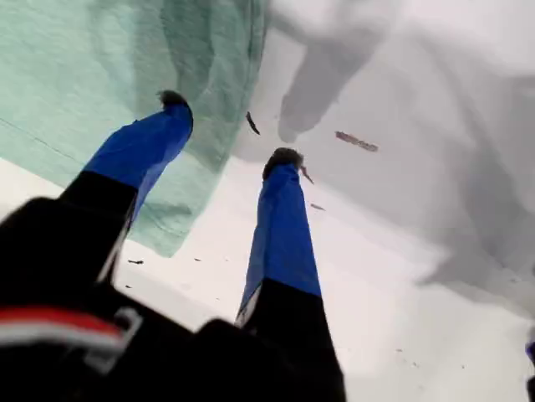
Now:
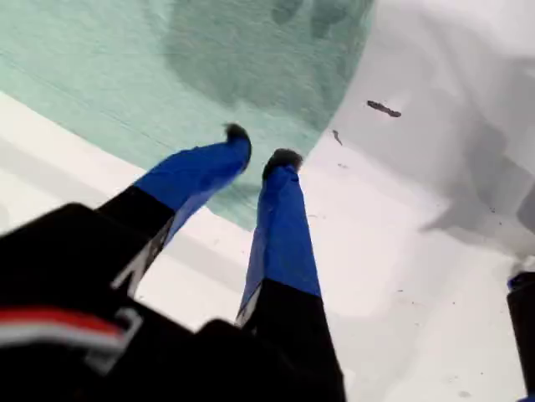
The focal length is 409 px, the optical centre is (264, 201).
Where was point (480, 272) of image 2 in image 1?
[491, 335]
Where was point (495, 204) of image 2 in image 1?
[504, 258]
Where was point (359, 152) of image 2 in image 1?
[334, 192]
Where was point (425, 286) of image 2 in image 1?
[426, 347]
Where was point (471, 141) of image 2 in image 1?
[469, 183]
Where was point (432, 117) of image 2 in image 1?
[418, 153]
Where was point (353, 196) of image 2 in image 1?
[332, 242]
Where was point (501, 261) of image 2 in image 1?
[516, 324]
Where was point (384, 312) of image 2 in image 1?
[381, 372]
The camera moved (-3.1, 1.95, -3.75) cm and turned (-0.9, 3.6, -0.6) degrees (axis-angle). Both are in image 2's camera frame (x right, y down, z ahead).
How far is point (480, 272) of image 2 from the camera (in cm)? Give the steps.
Match in image 1: (491, 335)
Lens distortion: small
Without the rotation = (491, 335) rotated by (0.9, -3.6, 0.6) degrees = (456, 326)
Shift in y = 326 - 272 = 54 px
Pixels from centre = 326 - 201 = 125 px
Depth = (focal length × move down - pixels from centre × move ahead) / shift = (409 × 1.95 - 125 × (-3.75)) / 54 = (797.55 - (-468.75)) / 54 = 1266.3 / 54 = 23.4 cm
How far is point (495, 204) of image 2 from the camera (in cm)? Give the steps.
Match in image 1: (504, 258)
Lens distortion: small
Without the rotation = (504, 258) rotated by (0.9, -3.6, 0.6) degrees = (470, 252)
Shift in y = 252 - 204 = 48 px
Pixels from centre = 252 - 201 = 51 px
Depth = (focal length × move down - pixels from centre × move ahead) / shift = (409 × 1.95 - 51 × (-3.75)) / 48 = (797.55 - (-191.25)) / 48 = 988.8 / 48 = 20.6 cm
